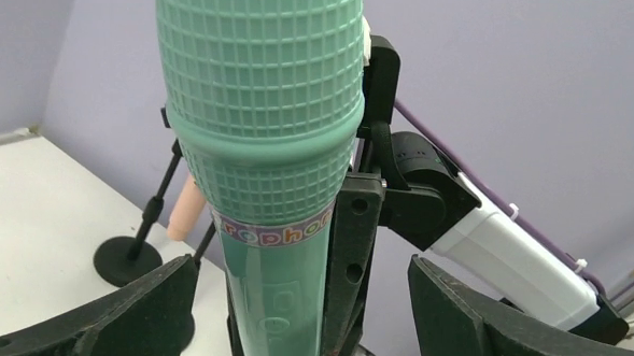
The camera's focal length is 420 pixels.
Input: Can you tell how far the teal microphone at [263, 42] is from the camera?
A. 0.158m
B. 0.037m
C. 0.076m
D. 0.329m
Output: C.
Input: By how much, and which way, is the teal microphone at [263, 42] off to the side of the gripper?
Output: Left 0.004m
